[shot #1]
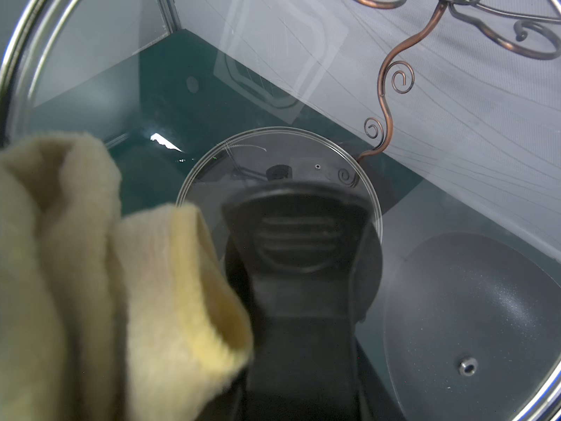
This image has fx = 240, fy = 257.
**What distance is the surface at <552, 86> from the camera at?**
12.1 in

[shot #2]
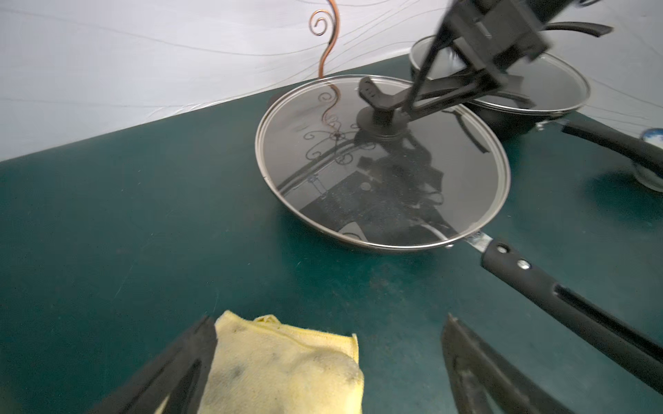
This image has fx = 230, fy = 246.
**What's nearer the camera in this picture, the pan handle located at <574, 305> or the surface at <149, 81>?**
The pan handle located at <574, 305>

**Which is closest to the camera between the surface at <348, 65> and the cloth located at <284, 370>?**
The cloth located at <284, 370>

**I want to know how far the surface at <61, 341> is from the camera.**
9.1 in

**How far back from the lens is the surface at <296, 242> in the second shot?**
12.0 in

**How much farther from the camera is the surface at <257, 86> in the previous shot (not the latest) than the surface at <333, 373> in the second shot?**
17.4 in

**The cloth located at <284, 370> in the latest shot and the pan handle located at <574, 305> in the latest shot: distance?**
9.1 in

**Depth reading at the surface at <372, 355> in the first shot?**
14.2 in

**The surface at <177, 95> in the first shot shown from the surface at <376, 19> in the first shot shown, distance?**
18.7 in

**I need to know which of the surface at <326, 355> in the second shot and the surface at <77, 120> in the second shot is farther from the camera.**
The surface at <77, 120> in the second shot

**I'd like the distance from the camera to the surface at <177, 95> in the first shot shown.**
23.8 in

